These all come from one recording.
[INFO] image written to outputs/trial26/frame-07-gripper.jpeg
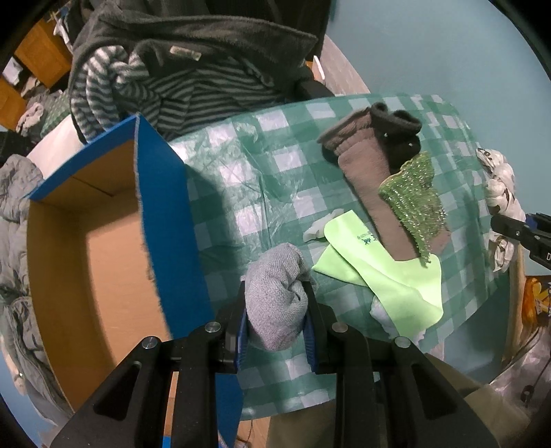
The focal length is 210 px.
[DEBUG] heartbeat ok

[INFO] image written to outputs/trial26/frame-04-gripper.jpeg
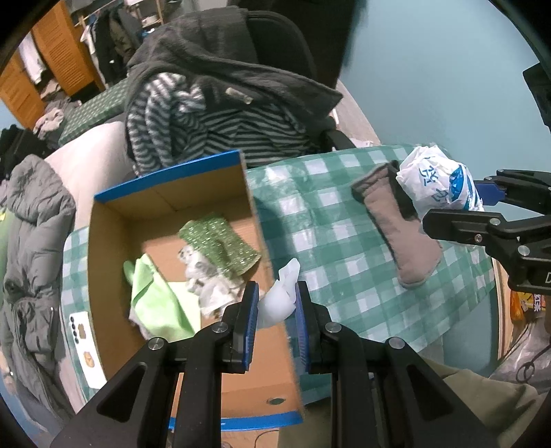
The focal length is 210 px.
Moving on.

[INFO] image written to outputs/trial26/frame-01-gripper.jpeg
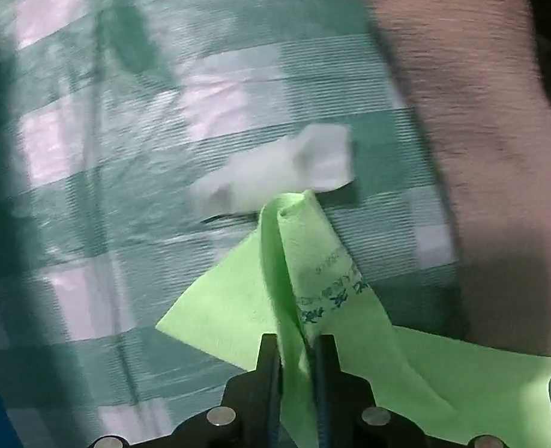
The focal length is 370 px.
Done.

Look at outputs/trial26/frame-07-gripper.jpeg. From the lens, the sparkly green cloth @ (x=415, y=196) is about 176 mm away.
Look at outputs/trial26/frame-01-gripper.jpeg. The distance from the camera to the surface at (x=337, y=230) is 123 mm.
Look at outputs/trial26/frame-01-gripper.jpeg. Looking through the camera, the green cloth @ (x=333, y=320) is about 121 mm away.
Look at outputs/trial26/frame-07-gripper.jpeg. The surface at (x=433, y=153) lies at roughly 249 mm from the camera.
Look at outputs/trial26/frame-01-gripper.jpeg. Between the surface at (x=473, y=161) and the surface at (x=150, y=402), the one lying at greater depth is the surface at (x=150, y=402).
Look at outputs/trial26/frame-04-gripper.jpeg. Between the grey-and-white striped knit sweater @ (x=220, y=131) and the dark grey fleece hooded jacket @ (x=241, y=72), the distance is 161 mm.
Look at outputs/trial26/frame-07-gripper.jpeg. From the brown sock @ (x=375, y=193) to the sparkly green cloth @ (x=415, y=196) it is 43 mm.
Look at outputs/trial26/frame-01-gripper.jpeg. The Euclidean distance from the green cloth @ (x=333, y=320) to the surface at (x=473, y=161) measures 69 mm.
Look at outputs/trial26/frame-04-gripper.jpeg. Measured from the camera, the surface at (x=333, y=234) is 322 mm away.
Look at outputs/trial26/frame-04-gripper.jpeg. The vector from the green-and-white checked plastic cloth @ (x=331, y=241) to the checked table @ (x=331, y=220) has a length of 34 mm.
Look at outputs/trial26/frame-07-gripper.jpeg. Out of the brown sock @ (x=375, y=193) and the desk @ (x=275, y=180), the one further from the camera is the desk.
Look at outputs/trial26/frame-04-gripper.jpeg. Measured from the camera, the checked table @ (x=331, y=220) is 328 mm away.
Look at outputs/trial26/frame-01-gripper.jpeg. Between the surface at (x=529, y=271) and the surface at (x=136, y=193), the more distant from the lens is the surface at (x=136, y=193).
